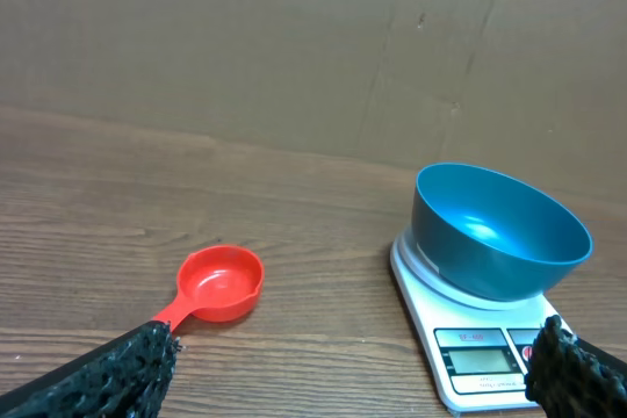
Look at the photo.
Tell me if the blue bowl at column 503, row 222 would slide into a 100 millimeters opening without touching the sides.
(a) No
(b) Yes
a
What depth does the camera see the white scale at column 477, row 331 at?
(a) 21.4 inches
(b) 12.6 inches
b
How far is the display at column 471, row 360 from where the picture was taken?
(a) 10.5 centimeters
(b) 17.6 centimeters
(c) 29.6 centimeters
c
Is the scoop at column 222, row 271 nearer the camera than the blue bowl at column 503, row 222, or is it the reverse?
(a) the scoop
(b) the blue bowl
a
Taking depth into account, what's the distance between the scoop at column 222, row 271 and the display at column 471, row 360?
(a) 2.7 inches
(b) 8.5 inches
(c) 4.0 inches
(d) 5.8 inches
b
